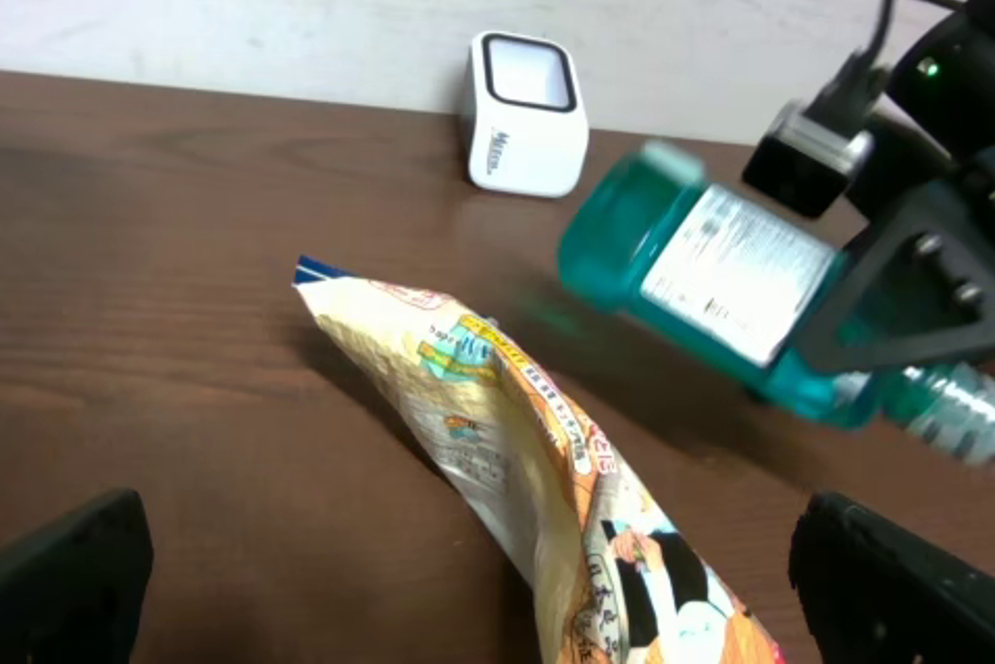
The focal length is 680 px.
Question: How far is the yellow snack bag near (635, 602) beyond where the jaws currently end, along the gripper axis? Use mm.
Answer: 40 mm.

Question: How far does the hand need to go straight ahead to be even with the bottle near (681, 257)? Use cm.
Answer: 16.1 cm.

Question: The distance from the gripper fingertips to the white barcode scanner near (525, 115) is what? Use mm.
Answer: 428 mm.

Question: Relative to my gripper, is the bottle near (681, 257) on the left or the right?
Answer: Right.

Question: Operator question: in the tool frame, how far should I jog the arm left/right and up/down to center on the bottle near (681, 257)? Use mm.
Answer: 81 mm right, 28 mm down.

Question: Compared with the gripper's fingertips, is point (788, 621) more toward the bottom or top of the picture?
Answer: Bottom.

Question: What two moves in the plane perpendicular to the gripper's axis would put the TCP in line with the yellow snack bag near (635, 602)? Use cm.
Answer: 4.1 cm right, 6.4 cm down.

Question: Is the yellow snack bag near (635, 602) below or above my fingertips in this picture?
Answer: Below.

